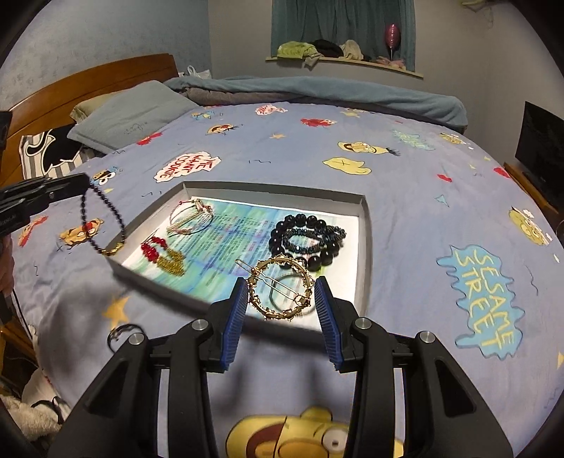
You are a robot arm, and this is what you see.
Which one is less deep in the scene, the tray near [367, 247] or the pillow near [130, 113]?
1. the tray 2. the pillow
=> 1
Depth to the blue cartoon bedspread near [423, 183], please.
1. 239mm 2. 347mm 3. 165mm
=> 2
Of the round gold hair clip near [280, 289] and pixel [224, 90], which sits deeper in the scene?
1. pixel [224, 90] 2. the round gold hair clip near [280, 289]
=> 1
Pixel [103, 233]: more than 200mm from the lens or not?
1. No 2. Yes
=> 2
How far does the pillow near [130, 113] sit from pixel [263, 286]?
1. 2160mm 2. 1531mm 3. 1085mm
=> 3
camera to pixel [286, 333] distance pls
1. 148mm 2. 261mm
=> 1
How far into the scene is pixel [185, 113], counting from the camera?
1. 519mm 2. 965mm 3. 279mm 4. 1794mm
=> 2
